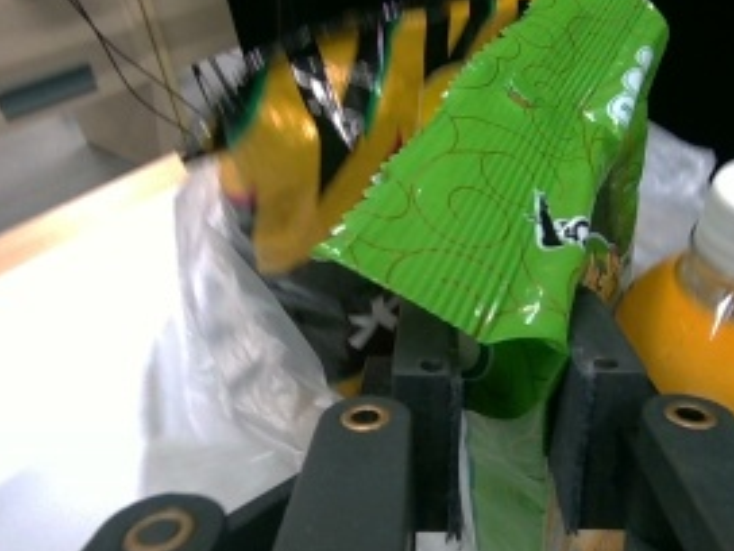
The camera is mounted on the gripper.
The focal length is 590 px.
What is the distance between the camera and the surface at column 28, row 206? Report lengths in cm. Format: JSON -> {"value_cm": 173.4}
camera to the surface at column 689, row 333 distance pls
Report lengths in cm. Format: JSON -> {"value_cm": 14.0}
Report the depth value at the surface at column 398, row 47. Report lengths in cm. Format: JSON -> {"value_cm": 16.2}
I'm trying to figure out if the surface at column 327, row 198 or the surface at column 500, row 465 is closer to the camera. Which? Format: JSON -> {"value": "surface at column 500, row 465"}
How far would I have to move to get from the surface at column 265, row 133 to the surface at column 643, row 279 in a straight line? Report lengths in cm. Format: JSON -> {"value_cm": 11.1}
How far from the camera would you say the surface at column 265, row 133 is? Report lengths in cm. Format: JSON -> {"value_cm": 15.0}
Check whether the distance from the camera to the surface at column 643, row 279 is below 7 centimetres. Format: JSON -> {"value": false}
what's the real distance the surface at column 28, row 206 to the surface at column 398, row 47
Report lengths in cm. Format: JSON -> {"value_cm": 183.4}
